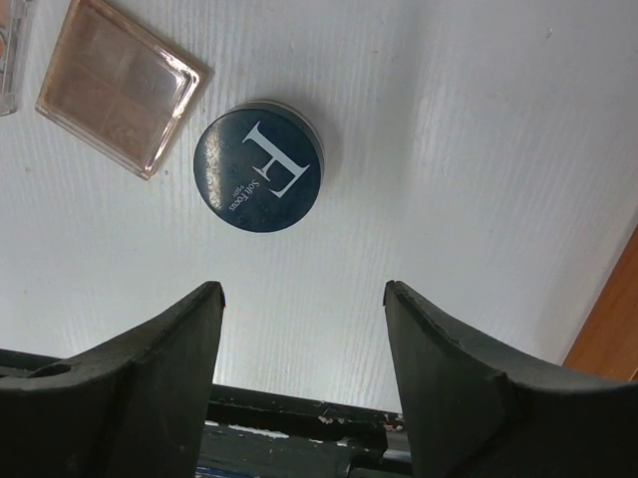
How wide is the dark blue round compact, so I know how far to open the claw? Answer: Approximately 6.3 centimeters.
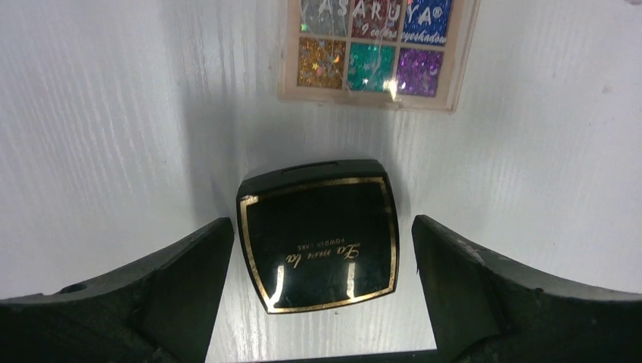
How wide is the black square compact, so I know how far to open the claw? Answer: Approximately 6.6 centimeters.
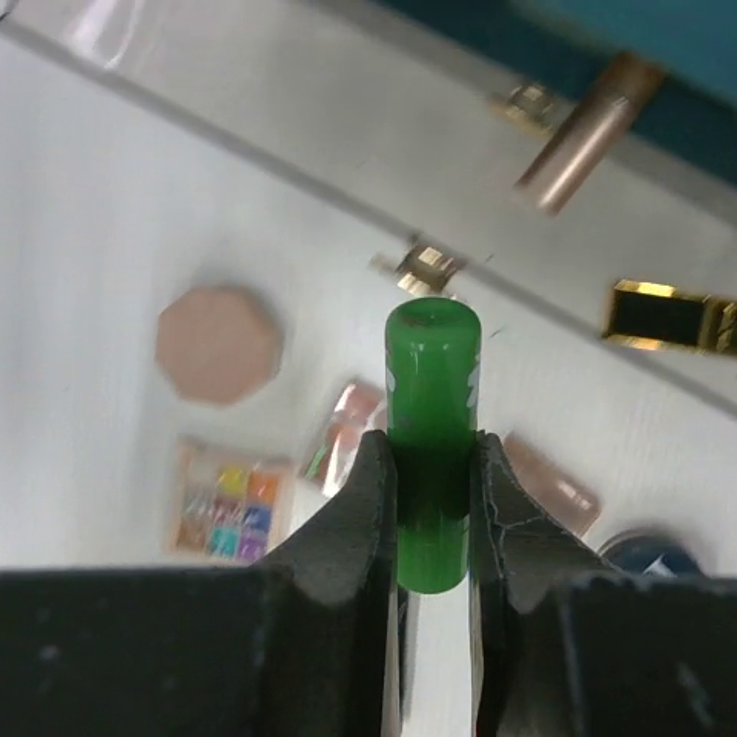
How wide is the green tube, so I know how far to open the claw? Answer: Approximately 1.5 centimeters.
